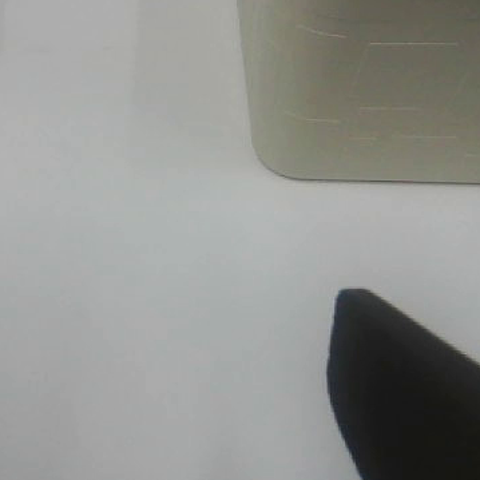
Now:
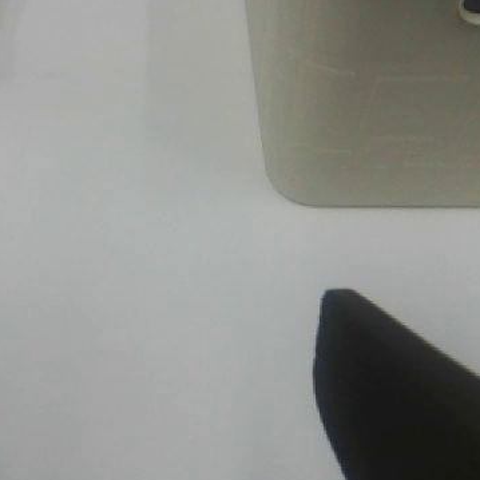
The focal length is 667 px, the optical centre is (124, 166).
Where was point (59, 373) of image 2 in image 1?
[41, 339]
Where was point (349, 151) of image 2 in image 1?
[339, 122]
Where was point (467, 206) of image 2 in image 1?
[453, 185]
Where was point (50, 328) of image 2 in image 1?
[32, 294]
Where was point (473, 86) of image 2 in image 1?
[464, 54]
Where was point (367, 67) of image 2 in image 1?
[359, 31]
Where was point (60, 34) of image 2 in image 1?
[50, 11]
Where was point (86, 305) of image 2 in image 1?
[70, 273]
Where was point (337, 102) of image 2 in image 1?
[328, 69]
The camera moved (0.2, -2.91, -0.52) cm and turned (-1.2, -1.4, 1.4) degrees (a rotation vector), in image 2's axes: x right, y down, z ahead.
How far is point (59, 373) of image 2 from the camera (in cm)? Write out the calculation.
In image 1: (41, 339)
Lens distortion: small
Corrected for the turn = (41, 339) rotated by (1.2, 1.4, -1.4) degrees = (62, 325)
Shift in y = 325 - 373 = -48 px
Pixels from centre = 325 - 166 = 159 px
Depth = (focal length * move down - pixels from centre * move ahead) / shift = (667 * (-2.91) - 159 * (-0.52)) / (-48) = (-1940.97 - (-82.68)) / (-48) = -1858.29 / (-48) = 38.7 cm
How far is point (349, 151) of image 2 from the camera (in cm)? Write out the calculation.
In image 1: (339, 122)
Lens distortion: small
Corrected for the turn = (339, 122) rotated by (1.2, 1.4, -1.4) degrees = (356, 102)
Shift in y = 102 - 151 = -49 px
Pixels from centre = 102 - 166 = -64 px
Depth = (focal length * move down - pixels from centre * move ahead) / shift = (667 * (-2.91) - (-64) * (-0.52)) / (-49) = (-1940.97 - 33.28) / (-49) = -1974.25 / (-49) = 40.3 cm
